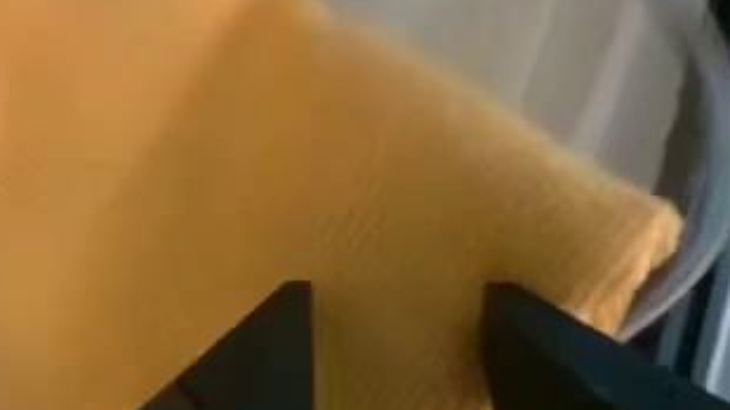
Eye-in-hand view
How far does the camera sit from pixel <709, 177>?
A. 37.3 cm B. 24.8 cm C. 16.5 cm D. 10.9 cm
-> B.
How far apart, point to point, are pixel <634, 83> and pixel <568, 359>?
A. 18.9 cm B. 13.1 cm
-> A.
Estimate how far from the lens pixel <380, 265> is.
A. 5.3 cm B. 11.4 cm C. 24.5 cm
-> B.
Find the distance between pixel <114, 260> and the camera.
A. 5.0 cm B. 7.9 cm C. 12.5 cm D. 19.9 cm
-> C.
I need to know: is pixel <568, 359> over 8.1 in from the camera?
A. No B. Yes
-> A.
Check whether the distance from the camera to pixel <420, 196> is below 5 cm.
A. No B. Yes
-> A.
